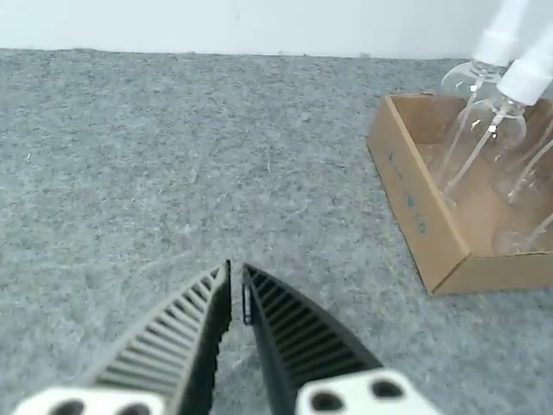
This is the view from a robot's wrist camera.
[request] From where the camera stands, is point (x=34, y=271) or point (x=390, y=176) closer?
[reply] point (x=34, y=271)
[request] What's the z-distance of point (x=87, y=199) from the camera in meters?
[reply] 0.277
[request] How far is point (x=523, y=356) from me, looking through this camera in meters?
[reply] 0.231
